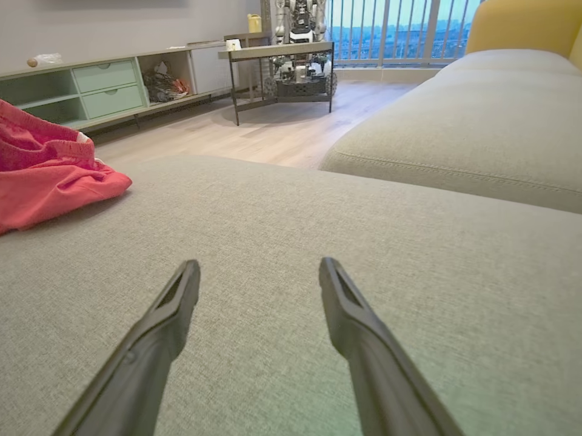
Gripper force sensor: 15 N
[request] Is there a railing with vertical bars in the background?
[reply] Yes, a railing with vertical bars is visible in the background.
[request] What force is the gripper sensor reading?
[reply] The gripper force sensor reads 15 N.
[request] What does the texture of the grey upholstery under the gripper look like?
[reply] Finely woven, speckled fabric
[request] Check whether the point at (176, 254) lies at a greater depth than the garment at (12, 176).
[reply] no
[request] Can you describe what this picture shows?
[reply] Two dark gripper fingers extend over a grey upholstered seat with a red piece of fabric on the left, in a living room with a long low cabinet, a small dark-legged table and a railing in the background.
